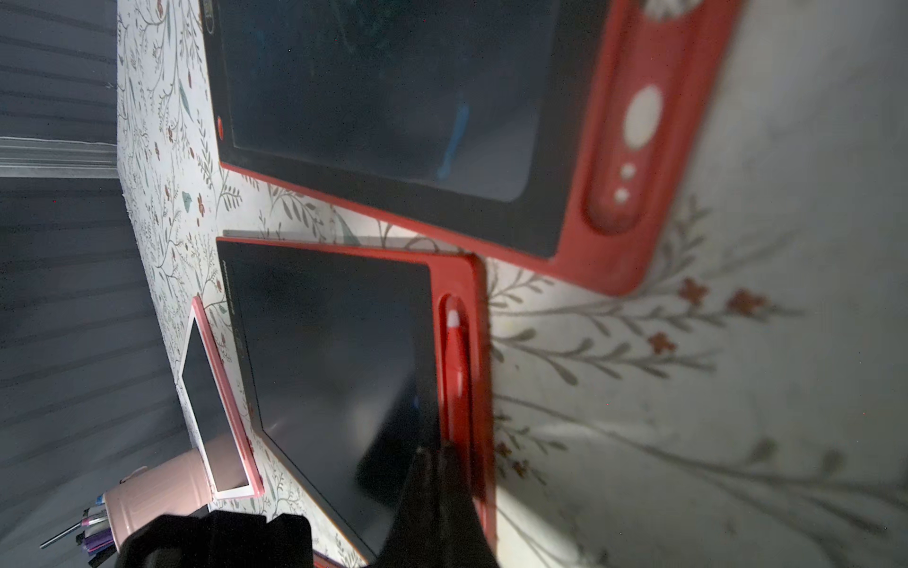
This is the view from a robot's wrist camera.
What horizontal-and-vertical displacement aligns the gripper with the floral table cover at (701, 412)? [cm]
=> Right by 4.5 centimeters, then up by 4.4 centimeters.
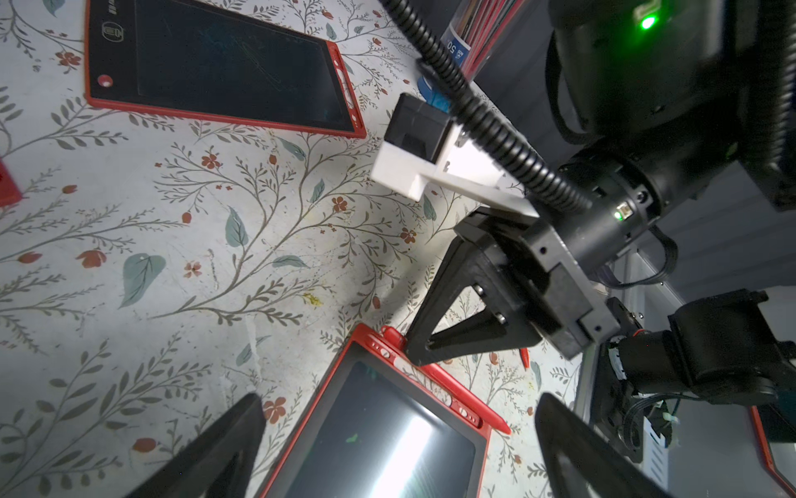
What horizontal-and-vertical displacement aligns the gripper with the red tablet at (178, 57)? [cm]
=> Left by 19.0 centimeters, then up by 11.7 centimeters.
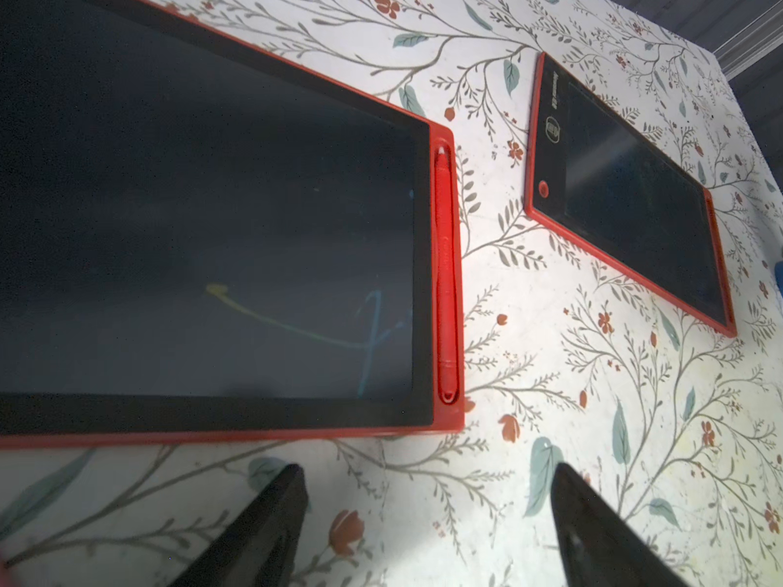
What horizontal-and-vertical displacement aligns the gripper with the stylus at (441, 172)? [cm]
=> Right by 0.8 centimeters, then up by 6.3 centimeters.
